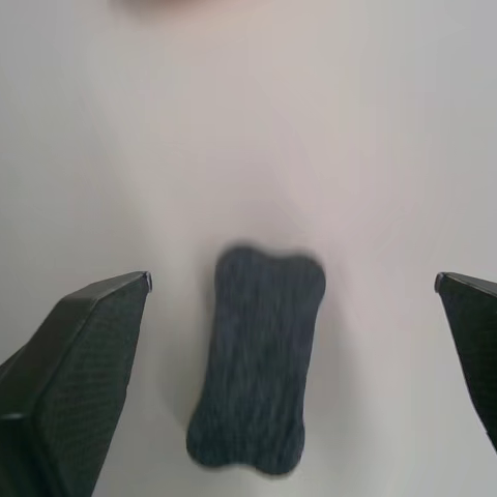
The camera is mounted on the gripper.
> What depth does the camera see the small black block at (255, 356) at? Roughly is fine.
12 cm
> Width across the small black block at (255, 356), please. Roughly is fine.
3 cm
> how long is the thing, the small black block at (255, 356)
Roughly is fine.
7 cm
